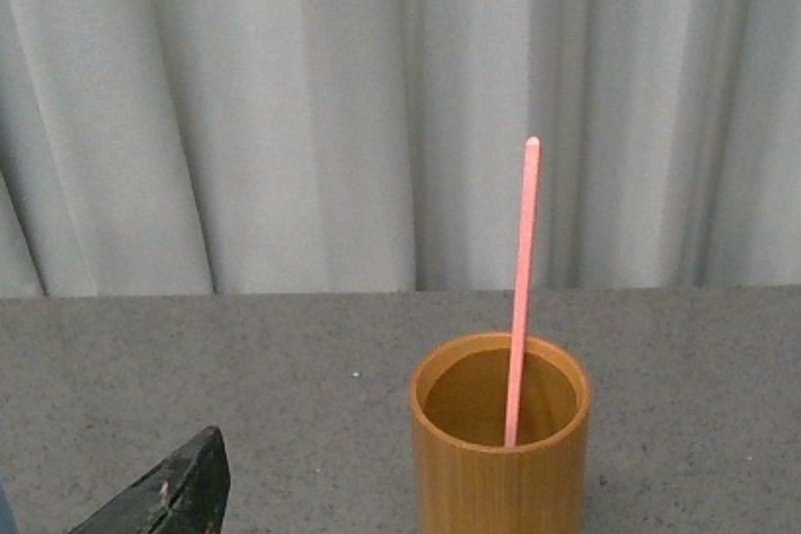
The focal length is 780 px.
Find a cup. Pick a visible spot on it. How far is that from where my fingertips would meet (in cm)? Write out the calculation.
Where the fingertips would meet: at (528, 448), depth ≈ 10.0 cm
Cup: at (499, 509), depth ≈ 32.6 cm
Ahead = object depth - fingertip depth = 32.6 - 10.0 = 22.6 cm
Right of the fingertips ≈ 0.5 cm
Down from the fingertips ≈ 7.6 cm
Straight-line distance = √(ahead² + right² + down²) = √(22.6² + 0.5² + 7.6²) = 23.8 cm
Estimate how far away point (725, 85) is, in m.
0.62
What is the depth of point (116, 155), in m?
0.57
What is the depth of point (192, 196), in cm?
61.4
